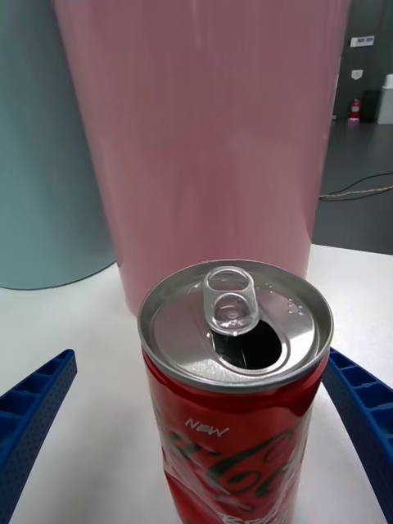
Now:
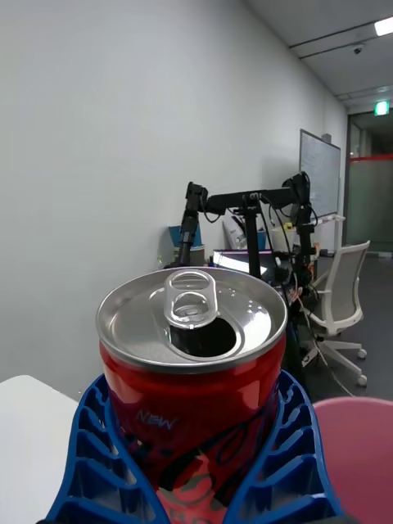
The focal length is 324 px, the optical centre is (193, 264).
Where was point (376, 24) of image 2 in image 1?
out of view
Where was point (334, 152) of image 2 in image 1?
out of view
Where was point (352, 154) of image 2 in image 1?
out of view
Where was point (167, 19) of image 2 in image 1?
out of view
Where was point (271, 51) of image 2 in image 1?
out of view
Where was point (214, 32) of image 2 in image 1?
out of view
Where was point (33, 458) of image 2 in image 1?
out of view
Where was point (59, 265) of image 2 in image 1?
out of view
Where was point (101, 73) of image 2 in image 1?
out of view
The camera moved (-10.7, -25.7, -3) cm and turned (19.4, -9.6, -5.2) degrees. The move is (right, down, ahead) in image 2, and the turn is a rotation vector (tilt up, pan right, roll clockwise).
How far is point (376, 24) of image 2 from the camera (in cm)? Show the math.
Same point in image 1: out of view, so can't triangulate
Depth by eye ≈ 321.8 cm
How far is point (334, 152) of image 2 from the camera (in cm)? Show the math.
Same point in image 1: out of view, so can't triangulate
Depth by eye ≈ 410.7 cm
